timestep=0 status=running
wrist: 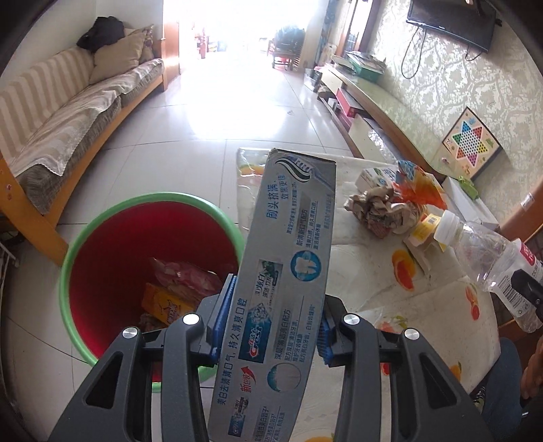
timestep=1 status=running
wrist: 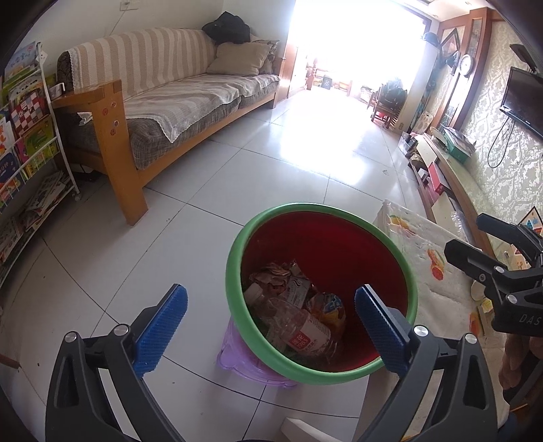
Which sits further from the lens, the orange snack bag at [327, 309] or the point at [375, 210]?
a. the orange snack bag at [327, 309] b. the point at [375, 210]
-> b
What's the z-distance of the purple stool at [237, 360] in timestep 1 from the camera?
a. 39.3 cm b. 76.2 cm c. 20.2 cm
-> a
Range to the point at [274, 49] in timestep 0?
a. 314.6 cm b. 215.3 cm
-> b
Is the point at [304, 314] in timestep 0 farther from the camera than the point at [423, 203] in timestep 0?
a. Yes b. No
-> b
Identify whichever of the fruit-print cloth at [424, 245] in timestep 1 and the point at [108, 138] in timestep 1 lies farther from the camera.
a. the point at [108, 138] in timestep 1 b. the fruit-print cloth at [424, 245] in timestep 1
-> a
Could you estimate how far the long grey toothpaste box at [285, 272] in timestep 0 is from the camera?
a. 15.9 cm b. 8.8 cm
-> b
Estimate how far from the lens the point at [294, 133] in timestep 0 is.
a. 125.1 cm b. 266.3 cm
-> a
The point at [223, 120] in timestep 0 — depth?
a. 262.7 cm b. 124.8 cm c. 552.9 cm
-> b
